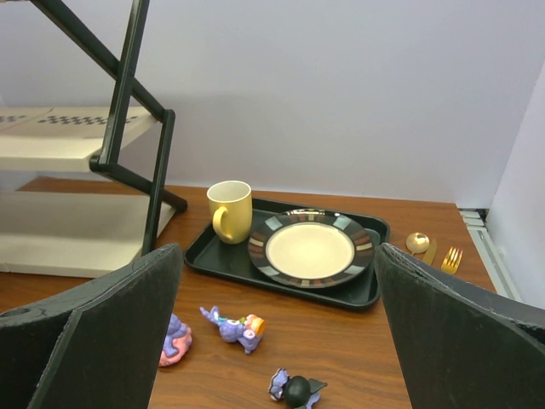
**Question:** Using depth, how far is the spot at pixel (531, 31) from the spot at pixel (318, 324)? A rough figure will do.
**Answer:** 0.60 meters

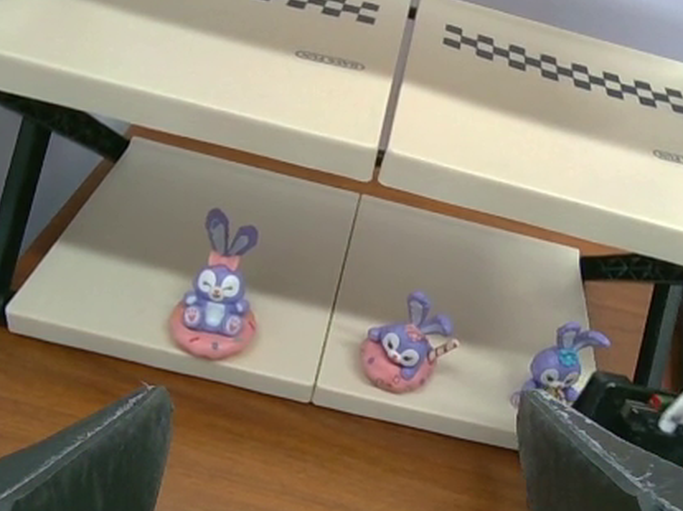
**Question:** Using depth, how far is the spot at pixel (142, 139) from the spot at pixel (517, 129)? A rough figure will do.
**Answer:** 0.40 meters

